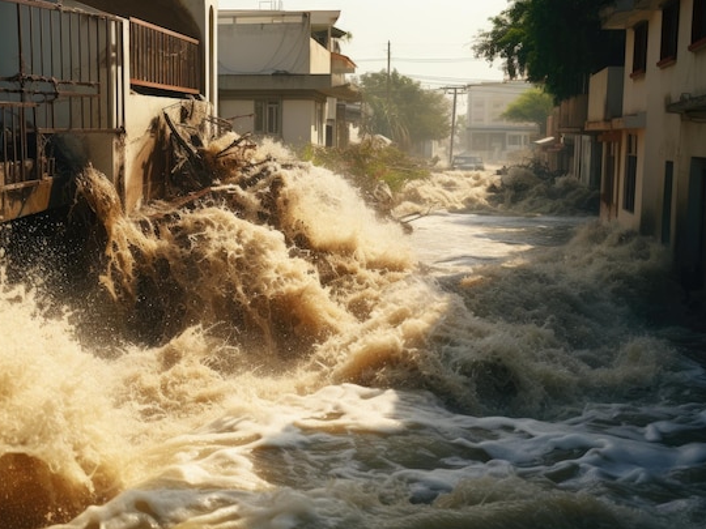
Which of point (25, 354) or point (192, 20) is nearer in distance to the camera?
point (25, 354)

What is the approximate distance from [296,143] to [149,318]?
59.7ft

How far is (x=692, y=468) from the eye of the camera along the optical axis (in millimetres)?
7773

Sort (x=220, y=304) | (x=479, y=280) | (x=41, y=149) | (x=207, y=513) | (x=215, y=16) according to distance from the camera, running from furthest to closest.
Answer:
1. (x=215, y=16)
2. (x=479, y=280)
3. (x=220, y=304)
4. (x=41, y=149)
5. (x=207, y=513)

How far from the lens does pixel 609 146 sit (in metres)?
23.4

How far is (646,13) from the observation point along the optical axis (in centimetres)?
1799

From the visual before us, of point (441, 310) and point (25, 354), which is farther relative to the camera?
point (441, 310)

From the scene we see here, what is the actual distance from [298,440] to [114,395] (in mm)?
2019

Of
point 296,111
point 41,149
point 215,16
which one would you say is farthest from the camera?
point 296,111

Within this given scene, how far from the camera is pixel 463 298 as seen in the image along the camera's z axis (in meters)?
13.2

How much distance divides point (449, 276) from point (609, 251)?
351 centimetres

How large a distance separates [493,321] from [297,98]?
18.1 meters

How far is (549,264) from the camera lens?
54.6ft

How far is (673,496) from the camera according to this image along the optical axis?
7107 millimetres

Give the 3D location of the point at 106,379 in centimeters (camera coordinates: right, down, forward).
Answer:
(-233, 109, 915)

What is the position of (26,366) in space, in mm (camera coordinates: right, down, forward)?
(-2223, 695, 6588)

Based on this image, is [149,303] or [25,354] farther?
[149,303]

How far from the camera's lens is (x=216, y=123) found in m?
15.2

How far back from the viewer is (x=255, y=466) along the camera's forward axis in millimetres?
7352

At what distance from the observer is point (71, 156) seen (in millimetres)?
10855

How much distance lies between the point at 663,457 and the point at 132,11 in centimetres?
1231

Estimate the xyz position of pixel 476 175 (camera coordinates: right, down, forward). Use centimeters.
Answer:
(576, -414, 4515)

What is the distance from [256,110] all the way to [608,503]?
77.9ft
